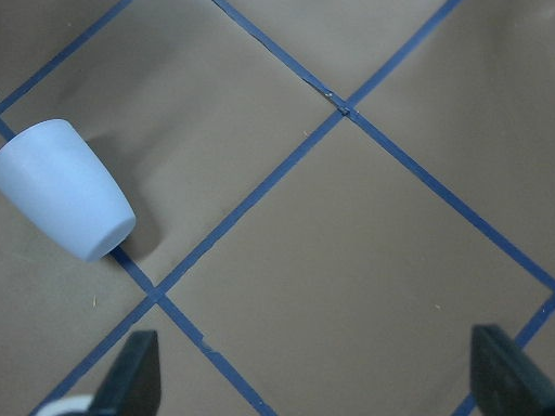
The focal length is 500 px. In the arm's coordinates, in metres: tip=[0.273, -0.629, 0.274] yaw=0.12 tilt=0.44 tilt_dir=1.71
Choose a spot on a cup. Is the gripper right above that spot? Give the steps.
Cup: pixel (47, 169)
Going straight down, the gripper lands at: (297, 336)
Error right in the image ≈ -0.192 m
Error up in the image ≈ 0.126 m
Image right, in the arm's axes = (cos(yaw), sin(yaw)) = (cos(0.12), sin(0.12)) = (0.993, 0.120)
Image up, in the arm's axes = (-sin(yaw), cos(yaw)) = (-0.120, 0.993)
Move = error right · image right + error up · image up = -0.192 · (0.993, 0.120) + 0.126 · (-0.120, 0.993) = (-0.206, 0.102) m
Goal = tip + move = (0.273, -0.629) + (-0.206, 0.102) = (0.067, -0.527) m
Distance to move = √((-0.206)² + 0.102²) = 0.230 m
Lined up (within 0.02 m)? 0.230 ≥ 0.02, so no
